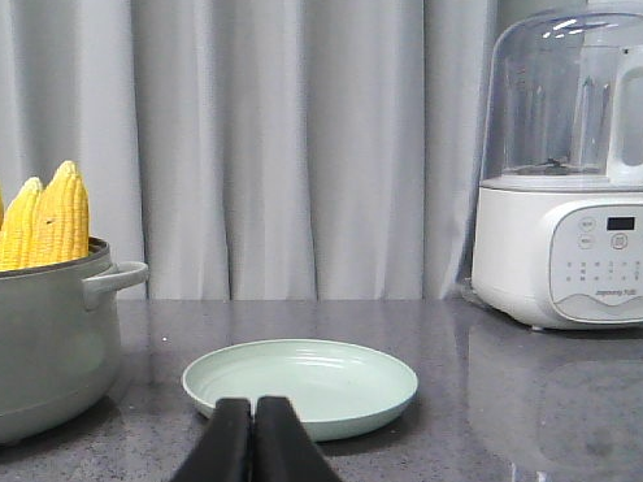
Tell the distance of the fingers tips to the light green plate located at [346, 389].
approx 44.8cm
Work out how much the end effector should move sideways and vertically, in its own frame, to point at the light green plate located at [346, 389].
right by 8.3cm; down by 21.4cm
